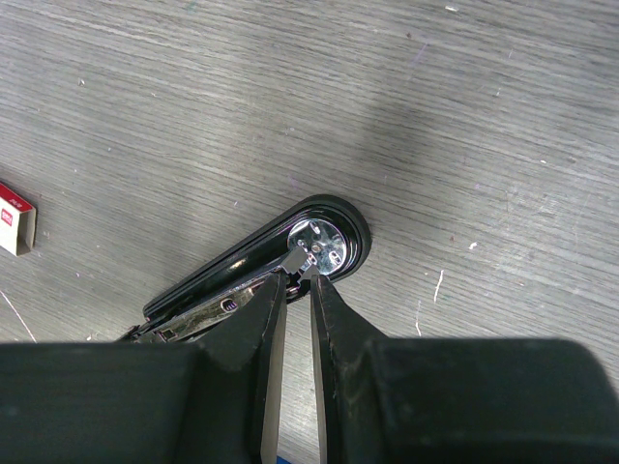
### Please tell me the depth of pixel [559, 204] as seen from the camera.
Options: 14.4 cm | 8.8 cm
14.4 cm

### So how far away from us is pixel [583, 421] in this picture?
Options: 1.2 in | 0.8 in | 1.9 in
1.2 in

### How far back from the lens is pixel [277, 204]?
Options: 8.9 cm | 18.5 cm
18.5 cm

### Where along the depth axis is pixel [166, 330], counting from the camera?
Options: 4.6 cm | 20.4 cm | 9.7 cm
20.4 cm

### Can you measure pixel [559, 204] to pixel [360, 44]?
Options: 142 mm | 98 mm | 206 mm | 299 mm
98 mm

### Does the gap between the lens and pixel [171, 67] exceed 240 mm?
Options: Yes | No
No

